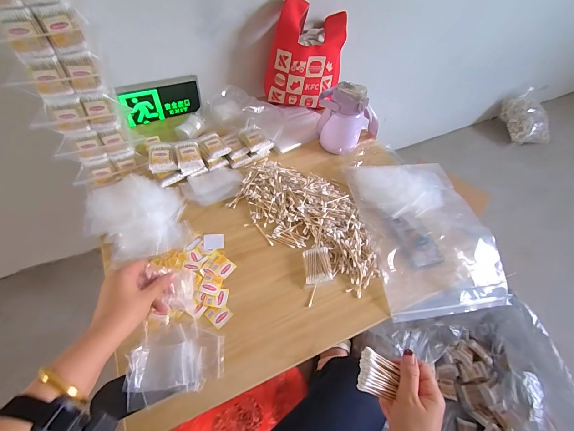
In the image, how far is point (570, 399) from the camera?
827mm

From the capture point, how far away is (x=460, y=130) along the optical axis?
6.177 feet

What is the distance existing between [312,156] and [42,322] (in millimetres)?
1160

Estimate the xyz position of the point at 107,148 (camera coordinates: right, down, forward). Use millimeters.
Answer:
(-404, -151, 663)

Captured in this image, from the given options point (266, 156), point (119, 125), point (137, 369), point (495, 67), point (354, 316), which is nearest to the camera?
point (137, 369)

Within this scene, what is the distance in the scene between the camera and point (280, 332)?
0.557 m

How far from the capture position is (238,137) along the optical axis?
2.638 feet

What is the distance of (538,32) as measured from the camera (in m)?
1.582

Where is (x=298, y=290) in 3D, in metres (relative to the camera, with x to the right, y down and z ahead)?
(0.023, 0.151, 0.604)

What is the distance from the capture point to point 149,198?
2.185 feet

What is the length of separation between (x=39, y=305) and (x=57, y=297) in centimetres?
5.7

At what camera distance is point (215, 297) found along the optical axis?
0.581 m

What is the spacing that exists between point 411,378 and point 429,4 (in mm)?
1954

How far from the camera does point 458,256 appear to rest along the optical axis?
0.660m

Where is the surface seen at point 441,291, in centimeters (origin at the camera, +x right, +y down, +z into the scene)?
(31.8, 15.7, 62.1)

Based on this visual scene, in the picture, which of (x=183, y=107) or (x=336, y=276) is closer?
(x=336, y=276)

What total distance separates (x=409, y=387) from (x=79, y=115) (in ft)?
2.386

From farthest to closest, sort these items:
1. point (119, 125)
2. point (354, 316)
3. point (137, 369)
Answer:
point (119, 125) → point (354, 316) → point (137, 369)

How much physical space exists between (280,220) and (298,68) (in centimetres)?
44.2

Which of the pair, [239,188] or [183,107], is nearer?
[239,188]

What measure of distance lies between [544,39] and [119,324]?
87.86 inches

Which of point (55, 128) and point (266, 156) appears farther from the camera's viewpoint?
point (266, 156)

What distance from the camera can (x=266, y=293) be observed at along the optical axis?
598 millimetres
